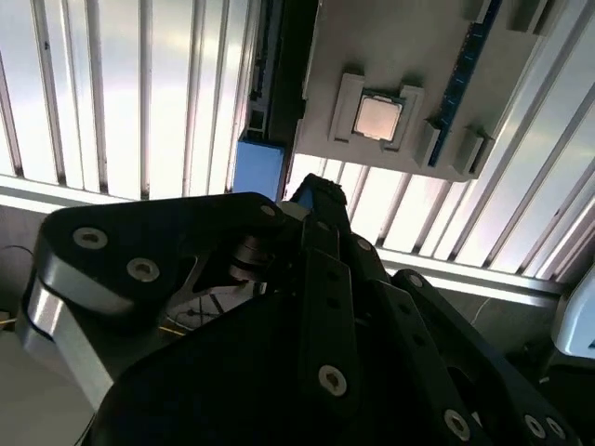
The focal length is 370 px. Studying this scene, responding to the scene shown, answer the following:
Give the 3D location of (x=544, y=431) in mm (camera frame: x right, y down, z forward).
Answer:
(53, 45, 77)

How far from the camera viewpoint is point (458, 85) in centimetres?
27.3

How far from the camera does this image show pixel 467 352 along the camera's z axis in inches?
3.87

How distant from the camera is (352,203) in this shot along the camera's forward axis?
0.359m

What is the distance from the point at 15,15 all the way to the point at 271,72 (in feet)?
0.861

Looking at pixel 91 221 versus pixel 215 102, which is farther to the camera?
pixel 215 102

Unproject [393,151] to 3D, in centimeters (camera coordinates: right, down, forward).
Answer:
(8.2, -5.8, 30.9)

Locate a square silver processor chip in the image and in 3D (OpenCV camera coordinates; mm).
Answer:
(378, 117), at (66, -83, 295)

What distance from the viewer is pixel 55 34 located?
288mm

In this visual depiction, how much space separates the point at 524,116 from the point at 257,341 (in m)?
0.330

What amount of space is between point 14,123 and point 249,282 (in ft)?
1.104

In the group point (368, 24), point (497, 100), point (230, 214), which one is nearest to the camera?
point (230, 214)

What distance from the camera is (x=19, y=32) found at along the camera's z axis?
287 mm

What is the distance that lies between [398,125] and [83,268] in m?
0.276

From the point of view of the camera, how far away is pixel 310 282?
0.284 feet

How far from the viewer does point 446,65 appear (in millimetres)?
281

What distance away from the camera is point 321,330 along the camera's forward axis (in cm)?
7.4

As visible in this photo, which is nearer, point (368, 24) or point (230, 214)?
point (230, 214)
